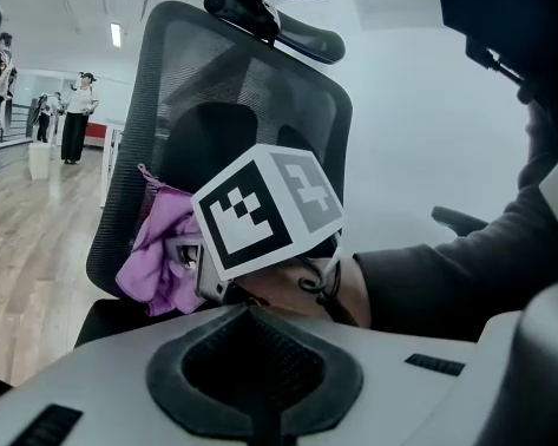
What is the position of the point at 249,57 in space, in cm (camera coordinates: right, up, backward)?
(-4.1, 31.0, -25.2)

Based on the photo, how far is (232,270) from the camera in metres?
0.108

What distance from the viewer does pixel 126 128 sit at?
150mm

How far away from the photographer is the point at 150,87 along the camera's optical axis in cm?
16.0

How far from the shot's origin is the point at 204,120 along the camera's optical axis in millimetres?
223

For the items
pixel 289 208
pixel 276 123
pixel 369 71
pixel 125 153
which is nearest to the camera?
pixel 289 208

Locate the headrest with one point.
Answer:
(283, 32)

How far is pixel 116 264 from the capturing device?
19.0 centimetres

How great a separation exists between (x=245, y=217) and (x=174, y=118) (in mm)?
203

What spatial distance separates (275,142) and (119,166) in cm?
25.6

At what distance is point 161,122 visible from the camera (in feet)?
0.587

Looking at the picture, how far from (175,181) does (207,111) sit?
0.118 meters

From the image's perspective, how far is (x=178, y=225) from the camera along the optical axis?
0.194m

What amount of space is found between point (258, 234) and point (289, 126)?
11.70 inches

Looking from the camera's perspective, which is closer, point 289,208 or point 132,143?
point 289,208

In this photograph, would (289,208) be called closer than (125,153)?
Yes

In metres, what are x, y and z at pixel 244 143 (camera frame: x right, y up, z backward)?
(-0.053, 0.131, -0.270)

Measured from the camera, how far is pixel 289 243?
10.0cm
